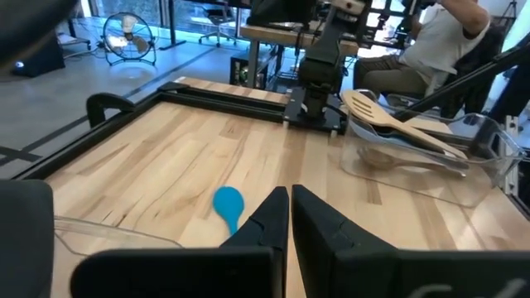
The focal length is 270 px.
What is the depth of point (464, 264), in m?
0.04
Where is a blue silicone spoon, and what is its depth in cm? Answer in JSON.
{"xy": [228, 203], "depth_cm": 38.1}
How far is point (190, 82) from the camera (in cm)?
76.7
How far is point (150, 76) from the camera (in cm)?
319.1
